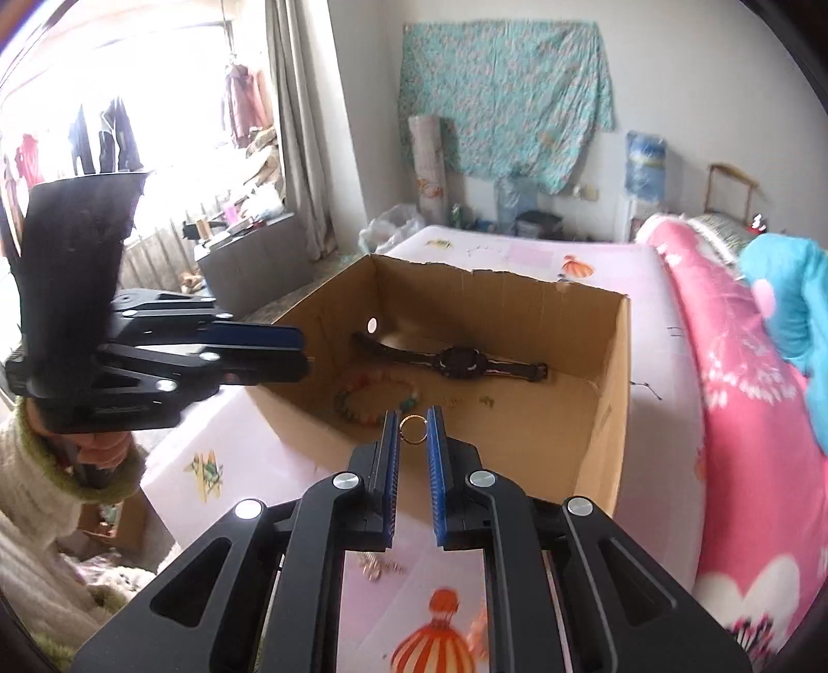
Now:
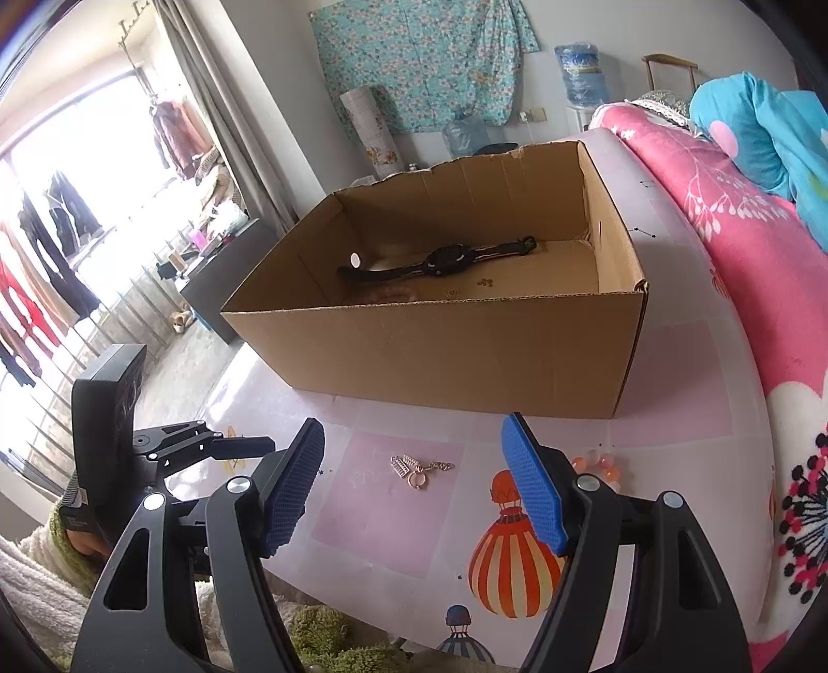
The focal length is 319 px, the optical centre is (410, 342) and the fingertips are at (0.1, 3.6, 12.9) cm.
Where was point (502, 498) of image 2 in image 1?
[436, 609]
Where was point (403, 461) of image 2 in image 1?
[363, 553]
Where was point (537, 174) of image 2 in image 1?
[573, 312]
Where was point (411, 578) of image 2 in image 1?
[346, 644]
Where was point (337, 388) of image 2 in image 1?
[321, 462]
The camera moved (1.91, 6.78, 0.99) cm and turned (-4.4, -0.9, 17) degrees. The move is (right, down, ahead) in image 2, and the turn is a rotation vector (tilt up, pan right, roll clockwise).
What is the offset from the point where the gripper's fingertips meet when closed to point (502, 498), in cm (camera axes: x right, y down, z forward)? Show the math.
In image 1: (436, 609)
Lens distortion: too large to triangulate
Estimated depth ≈ 17.1 cm
Right of the camera ≈ 5.5 cm
Down from the camera ≈ 9.5 cm
Offset = (right, down, depth) − fingertips = (5.5, 9.5, 17.1) − (0.1, 3.6, 12.9) = (5.4, 5.9, 4.2) cm
Between the fingers? no
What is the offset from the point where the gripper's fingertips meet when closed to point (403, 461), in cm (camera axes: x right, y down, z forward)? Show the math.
In image 1: (363, 553)
Lens distortion: too large to triangulate
Estimated depth ≈ 21.4 cm
Right of the camera ≈ -0.5 cm
Down from the camera ≈ 8.4 cm
Offset = (right, down, depth) − fingertips = (-0.5, 8.4, 21.4) − (0.1, 3.6, 12.9) = (-0.6, 4.8, 8.5) cm
Between the fingers? no
